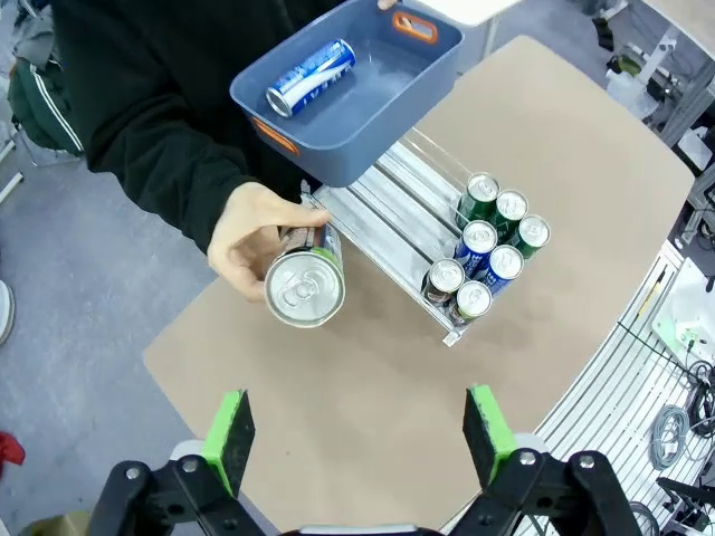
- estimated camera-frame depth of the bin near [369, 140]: 435 mm
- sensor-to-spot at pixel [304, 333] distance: 687 mm
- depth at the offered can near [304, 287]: 260 mm
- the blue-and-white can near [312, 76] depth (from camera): 501 mm
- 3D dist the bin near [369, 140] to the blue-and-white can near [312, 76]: 155 mm
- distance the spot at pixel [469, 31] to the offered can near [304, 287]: 2429 mm
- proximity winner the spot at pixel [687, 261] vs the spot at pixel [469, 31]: The spot at pixel [687, 261]
